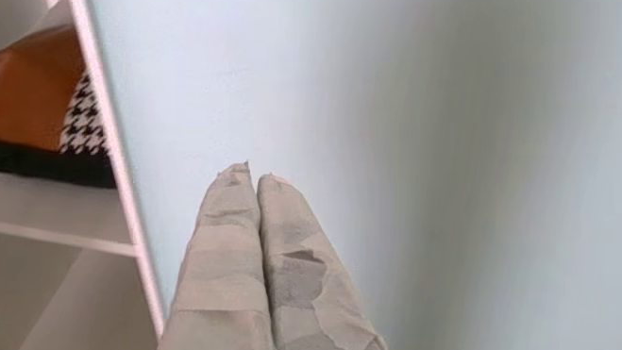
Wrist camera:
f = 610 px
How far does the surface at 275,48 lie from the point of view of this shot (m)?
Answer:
Around 0.390 meters.
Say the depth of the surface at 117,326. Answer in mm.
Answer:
Around 1116 millimeters.
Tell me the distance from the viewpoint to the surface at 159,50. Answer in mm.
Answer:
Around 401 millimeters.
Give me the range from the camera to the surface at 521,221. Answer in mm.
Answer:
Around 443 millimeters.
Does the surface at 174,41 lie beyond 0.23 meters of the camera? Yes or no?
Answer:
Yes.
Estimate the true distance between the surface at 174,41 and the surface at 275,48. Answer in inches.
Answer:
Around 2.6 inches.
